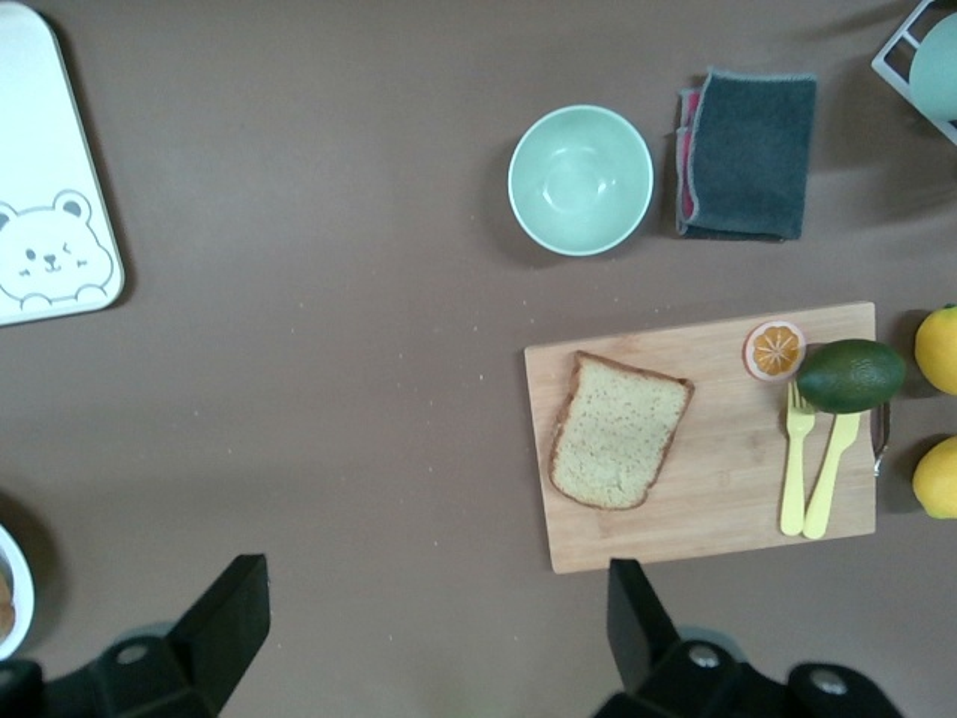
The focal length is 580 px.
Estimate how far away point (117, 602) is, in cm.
62.6
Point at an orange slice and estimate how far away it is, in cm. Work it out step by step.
Position in the image: (775, 347)
Edges: (745, 350), (805, 350)
Size in pixels = 805 - 745 = 60 px
Actual size: about 5.6 cm
Distance from the camera = focal length * actual size / size in pixels = 580 * 5.6 / 60 = 54.1 cm
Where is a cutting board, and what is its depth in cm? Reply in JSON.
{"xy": [712, 501], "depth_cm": 57.5}
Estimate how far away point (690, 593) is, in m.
0.607
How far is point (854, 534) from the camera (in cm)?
57.8
